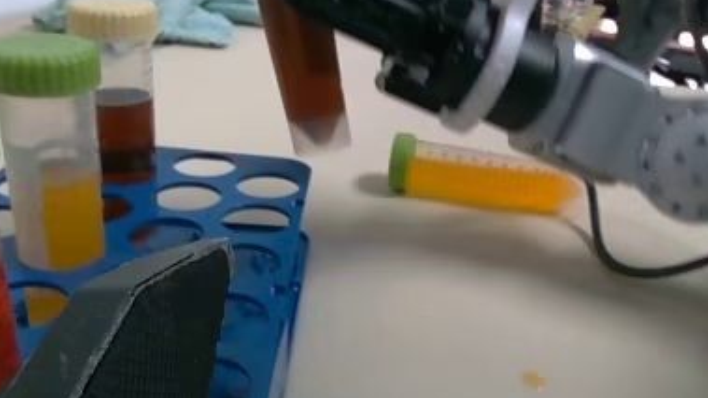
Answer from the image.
Could you tell me how long the yellow tube at pixel [486, 180] is in the real world? Roughly is fine. Spell it out.
Answer: eleven centimetres
Find the true width of the yellow tube at pixel [486, 180]. Roughly is fine. Spell it out.
Answer: three centimetres
From where this photo was taken, how far away is the yellow tube at pixel [486, 180]? Roughly is fine. Spell it out.
Answer: forty-two centimetres
